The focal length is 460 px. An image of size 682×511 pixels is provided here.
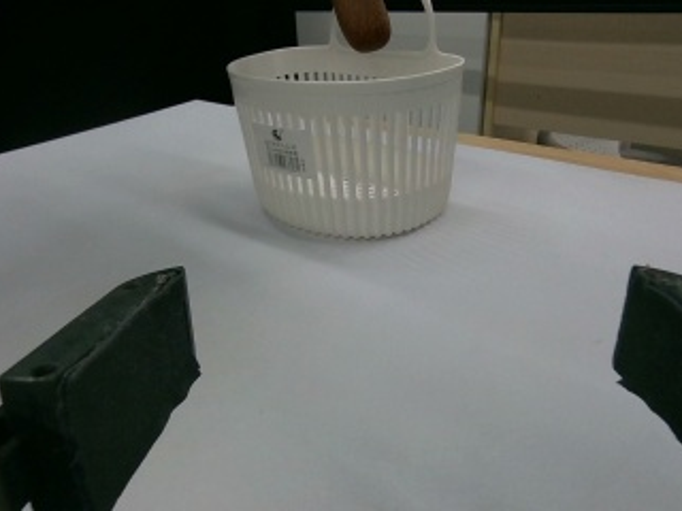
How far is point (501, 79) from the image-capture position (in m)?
1.399

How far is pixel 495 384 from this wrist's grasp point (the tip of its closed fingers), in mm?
107

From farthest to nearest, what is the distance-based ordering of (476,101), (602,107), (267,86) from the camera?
1. (476,101)
2. (602,107)
3. (267,86)

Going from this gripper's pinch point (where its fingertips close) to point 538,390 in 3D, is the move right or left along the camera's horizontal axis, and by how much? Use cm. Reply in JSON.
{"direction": "right", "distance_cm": 6.7}

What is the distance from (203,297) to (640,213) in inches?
11.55

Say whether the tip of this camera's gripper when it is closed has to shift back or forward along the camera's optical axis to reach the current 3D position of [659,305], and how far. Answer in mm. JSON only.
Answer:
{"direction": "back", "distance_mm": 37}

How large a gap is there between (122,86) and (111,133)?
0.530 metres

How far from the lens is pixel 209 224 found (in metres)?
0.340

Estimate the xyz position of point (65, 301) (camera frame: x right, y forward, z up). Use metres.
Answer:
(-0.157, 0.270, -0.026)

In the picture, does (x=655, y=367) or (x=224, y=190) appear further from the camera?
(x=224, y=190)

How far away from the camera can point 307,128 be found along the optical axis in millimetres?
266

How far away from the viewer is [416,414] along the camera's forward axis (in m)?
0.184

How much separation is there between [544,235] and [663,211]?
0.094 m

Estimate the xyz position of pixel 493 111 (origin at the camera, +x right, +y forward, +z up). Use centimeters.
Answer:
(49.0, 146.3, 46.3)

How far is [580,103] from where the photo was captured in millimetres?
1293

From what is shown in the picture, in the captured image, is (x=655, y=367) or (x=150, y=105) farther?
(x=150, y=105)

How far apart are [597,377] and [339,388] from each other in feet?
0.360

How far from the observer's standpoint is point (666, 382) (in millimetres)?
74

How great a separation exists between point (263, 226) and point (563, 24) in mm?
1259

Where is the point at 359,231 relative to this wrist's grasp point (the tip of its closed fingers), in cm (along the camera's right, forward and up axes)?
(-0.2, 18.8, 2.2)

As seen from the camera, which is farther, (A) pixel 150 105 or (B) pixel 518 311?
(A) pixel 150 105

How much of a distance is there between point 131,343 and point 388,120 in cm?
21.5

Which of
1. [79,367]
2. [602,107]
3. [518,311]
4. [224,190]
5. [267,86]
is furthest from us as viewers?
[602,107]

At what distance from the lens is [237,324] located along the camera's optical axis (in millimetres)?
240

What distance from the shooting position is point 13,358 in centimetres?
23.1

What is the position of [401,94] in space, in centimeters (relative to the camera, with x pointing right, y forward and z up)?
(3.4, 25.4, 8.9)

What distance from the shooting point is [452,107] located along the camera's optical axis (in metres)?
0.284
